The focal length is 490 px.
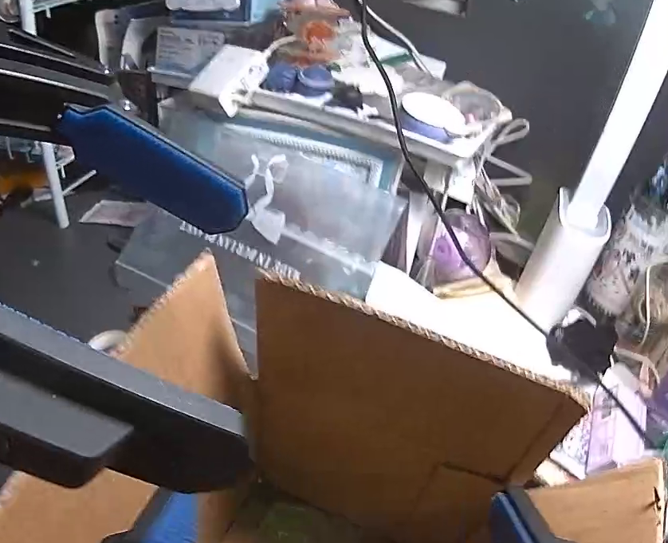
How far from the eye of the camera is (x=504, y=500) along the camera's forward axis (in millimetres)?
98

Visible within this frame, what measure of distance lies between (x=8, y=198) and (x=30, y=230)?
9.3cm

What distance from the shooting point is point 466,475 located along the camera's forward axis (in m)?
0.202

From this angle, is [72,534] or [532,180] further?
[532,180]

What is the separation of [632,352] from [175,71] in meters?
0.525

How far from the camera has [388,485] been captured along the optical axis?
233 mm

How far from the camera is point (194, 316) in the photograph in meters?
0.182

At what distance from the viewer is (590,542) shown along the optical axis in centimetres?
14.0

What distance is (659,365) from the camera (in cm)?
38.7

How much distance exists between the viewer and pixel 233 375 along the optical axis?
8.56 inches

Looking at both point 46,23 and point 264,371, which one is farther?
point 46,23

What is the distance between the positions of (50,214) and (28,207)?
4.8cm

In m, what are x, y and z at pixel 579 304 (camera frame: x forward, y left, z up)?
(0.459, -0.251, -0.026)

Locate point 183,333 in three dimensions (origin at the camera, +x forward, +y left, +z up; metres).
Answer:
(0.178, 0.056, -0.022)

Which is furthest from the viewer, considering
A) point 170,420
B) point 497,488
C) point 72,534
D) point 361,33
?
point 361,33

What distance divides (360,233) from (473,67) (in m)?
0.248

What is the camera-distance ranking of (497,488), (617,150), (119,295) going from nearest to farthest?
(497,488) → (617,150) → (119,295)

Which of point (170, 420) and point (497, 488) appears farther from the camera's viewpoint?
point (497, 488)

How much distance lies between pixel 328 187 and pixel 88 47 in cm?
37.6

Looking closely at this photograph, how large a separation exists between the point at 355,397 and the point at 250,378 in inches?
2.25

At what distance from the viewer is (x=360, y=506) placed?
10.12 inches

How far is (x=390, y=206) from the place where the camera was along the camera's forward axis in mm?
380

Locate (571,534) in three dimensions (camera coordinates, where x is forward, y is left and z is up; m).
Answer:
(0.149, -0.091, -0.095)
